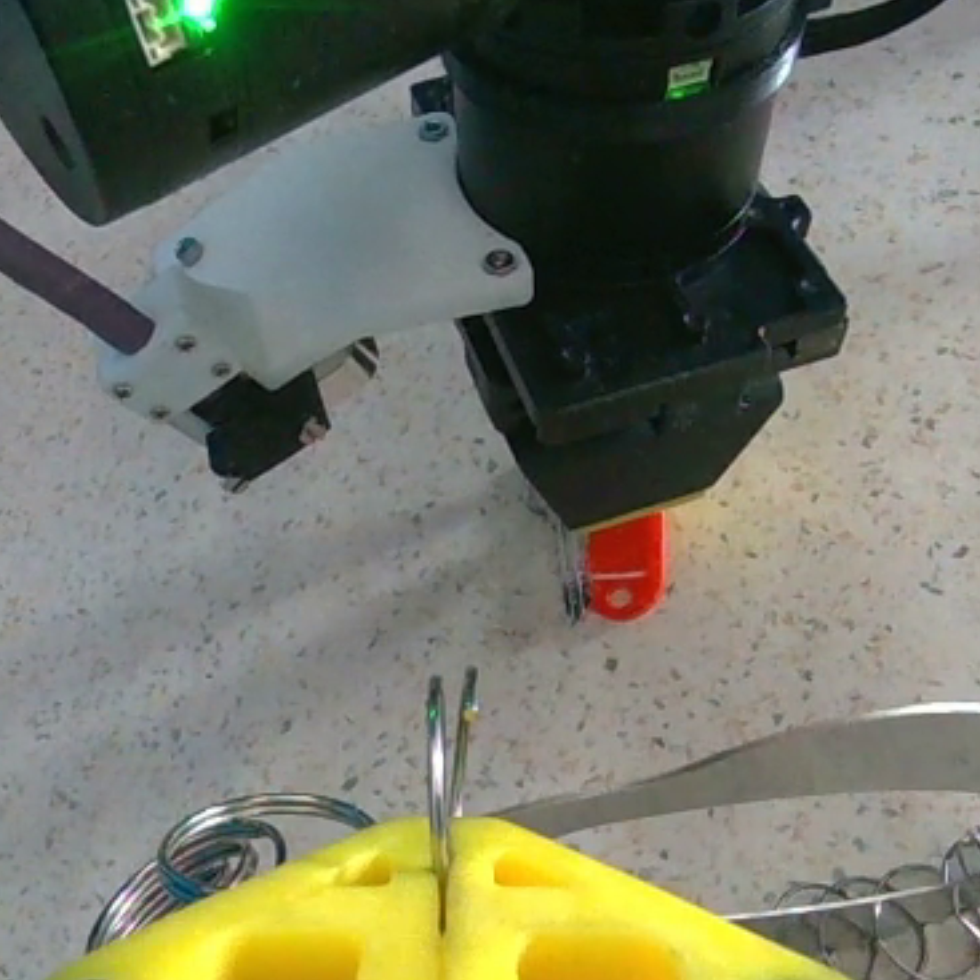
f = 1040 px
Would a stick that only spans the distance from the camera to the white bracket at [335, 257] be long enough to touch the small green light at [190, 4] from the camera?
yes
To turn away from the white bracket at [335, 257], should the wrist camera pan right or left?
right
